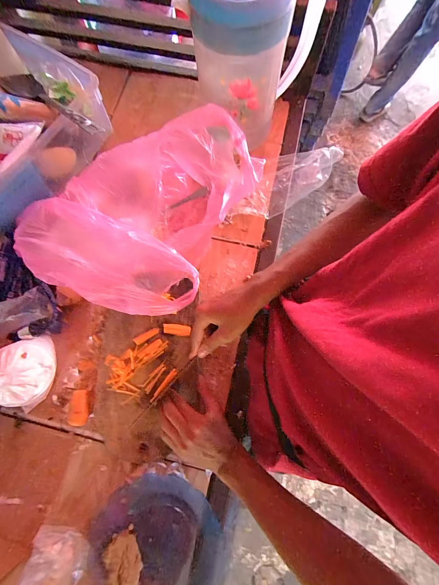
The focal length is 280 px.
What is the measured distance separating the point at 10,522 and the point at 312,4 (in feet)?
3.03

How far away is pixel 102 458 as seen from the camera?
0.45m

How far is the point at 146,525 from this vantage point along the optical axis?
1.378ft

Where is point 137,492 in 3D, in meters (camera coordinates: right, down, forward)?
(-0.123, 0.300, 0.419)

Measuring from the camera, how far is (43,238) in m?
0.41

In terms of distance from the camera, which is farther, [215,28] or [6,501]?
[6,501]

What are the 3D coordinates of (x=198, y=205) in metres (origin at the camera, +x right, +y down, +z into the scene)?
(-0.041, -0.173, 0.559)

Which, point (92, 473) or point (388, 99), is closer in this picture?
point (92, 473)

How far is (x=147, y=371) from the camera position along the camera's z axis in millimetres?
476

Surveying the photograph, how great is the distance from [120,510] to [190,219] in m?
0.50

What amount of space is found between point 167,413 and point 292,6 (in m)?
0.61

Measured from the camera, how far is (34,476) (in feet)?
1.47

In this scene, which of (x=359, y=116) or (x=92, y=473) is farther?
(x=359, y=116)

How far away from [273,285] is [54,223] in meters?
0.34

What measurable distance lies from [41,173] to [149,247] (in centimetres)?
32.9

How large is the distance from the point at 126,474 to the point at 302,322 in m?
0.37

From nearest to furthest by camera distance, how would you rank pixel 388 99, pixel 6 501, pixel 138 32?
1. pixel 6 501
2. pixel 138 32
3. pixel 388 99

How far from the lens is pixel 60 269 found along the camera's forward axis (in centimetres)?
39.1

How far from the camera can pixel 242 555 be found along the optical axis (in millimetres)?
1104

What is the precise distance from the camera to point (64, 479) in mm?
442

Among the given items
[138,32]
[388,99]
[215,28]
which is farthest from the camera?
[388,99]

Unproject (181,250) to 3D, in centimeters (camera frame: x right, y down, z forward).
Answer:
(-5.8, -6.4, 42.1)

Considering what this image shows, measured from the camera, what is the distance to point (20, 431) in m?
0.47
